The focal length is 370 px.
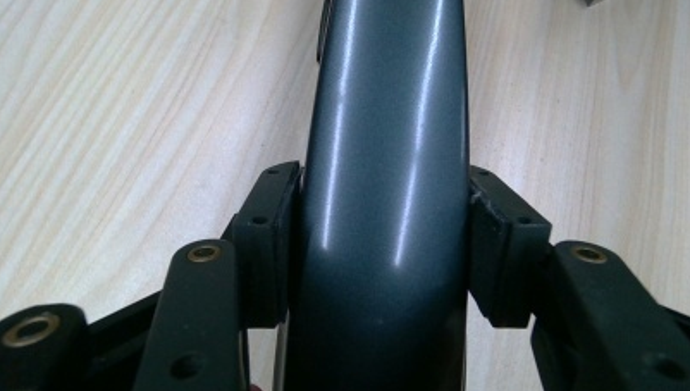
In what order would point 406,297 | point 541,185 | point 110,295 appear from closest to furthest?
point 406,297, point 110,295, point 541,185

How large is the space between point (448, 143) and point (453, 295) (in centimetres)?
3.6

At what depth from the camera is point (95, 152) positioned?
0.545ft

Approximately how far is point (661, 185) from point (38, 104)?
292 mm

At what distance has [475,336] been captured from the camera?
146 mm

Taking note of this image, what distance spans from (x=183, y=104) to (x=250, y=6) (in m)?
0.066

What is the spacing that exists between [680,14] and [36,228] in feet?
1.116

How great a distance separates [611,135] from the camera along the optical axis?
17.9 centimetres

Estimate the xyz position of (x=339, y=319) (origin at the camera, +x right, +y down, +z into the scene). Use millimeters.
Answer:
(-1, 28, 83)

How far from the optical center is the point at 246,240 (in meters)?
0.075

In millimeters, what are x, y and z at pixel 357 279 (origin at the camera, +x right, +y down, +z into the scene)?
(3, 19, 84)

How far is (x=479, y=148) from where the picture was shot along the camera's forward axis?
0.173m

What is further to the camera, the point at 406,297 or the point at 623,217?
the point at 623,217

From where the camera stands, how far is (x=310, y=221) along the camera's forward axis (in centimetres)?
8.9

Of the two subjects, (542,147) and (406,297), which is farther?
(542,147)

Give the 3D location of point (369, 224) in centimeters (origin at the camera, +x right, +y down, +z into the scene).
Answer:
(0.6, 0.7, 8.6)

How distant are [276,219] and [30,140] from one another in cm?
15.7

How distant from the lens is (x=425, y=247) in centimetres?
8.5

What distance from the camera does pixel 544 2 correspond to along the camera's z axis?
0.206 metres

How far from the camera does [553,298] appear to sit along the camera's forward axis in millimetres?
70

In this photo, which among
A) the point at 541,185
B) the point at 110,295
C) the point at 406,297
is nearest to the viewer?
the point at 406,297

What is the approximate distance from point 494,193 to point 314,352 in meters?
0.056

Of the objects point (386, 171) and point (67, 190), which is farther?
point (67, 190)
